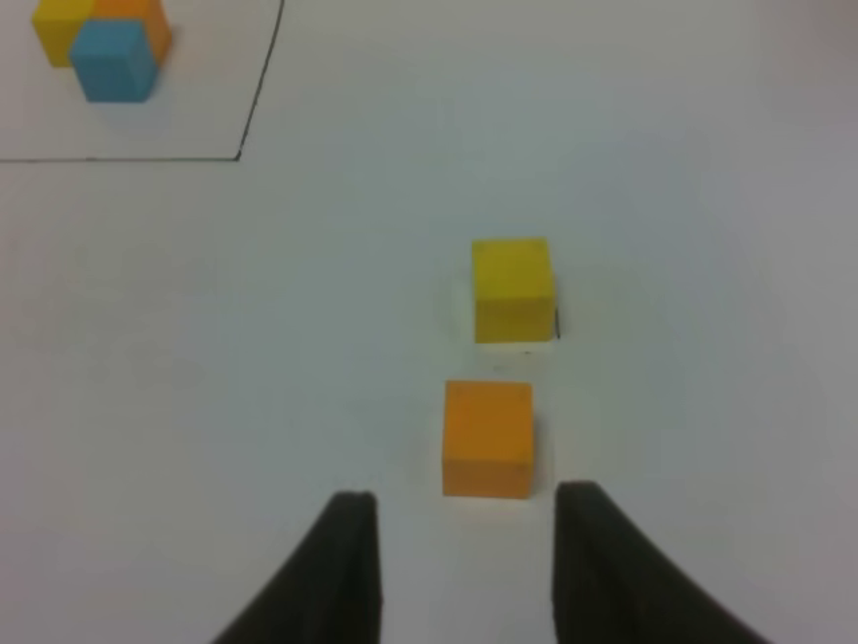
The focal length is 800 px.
In the frame, are the gripper jaws left or right of the orange block at (487, 415)?
(A) right
(B) left
(B)
gripper too close to the yellow cube at (514, 281). which way should it move sideways, left or right?
(A) left
(B) right
(A)
is the orange block at (487, 415) down or up from the yellow cube at (514, 281) in the photo? pick one
(A) down
(B) up
(A)
Does a 70 centimetres forward stroke of the gripper carry the fingertips past the yellow cube at (514, 281)?
(A) Yes
(B) No
(A)
